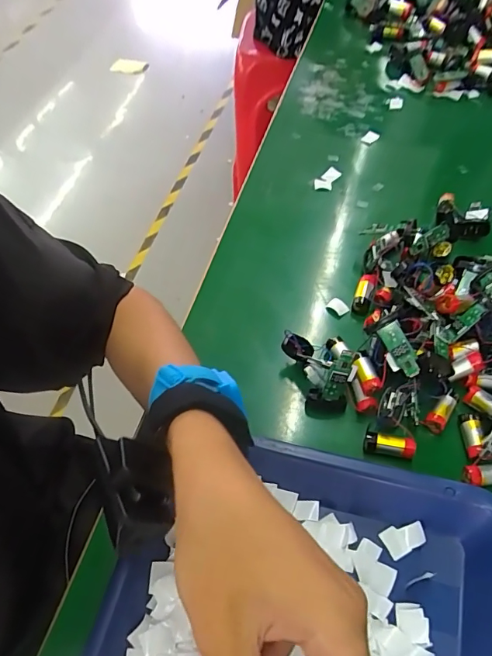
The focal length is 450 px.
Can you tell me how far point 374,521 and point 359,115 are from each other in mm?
513

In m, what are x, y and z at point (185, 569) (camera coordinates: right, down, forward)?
(-0.024, 0.098, 0.167)

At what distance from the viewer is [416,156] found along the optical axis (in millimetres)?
560

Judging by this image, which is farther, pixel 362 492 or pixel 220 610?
pixel 362 492

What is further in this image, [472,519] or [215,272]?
[215,272]

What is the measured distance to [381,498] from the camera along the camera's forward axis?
300mm

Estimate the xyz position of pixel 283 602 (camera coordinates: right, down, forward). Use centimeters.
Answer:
(1.4, 10.2, 15.2)

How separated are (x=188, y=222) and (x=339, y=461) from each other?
1.75 metres

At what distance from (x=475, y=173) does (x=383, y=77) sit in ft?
0.69

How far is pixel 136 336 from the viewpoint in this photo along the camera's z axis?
1.141 ft

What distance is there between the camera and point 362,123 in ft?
1.99

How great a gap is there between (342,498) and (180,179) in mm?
1763

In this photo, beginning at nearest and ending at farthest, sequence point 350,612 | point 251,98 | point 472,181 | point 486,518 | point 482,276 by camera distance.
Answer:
point 350,612 → point 486,518 → point 482,276 → point 472,181 → point 251,98

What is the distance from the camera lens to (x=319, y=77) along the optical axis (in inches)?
26.32

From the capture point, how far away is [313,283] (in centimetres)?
44.7

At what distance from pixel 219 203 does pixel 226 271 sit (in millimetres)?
1448

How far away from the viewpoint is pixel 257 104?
4.931 ft

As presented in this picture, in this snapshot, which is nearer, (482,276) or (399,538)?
(399,538)

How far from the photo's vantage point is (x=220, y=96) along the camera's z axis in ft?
7.30

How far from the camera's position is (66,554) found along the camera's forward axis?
0.33 metres

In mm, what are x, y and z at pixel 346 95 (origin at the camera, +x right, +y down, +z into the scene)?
(133, -297, 646)

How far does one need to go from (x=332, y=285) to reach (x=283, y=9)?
1.02m

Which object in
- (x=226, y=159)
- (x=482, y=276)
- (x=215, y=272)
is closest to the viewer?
(x=482, y=276)
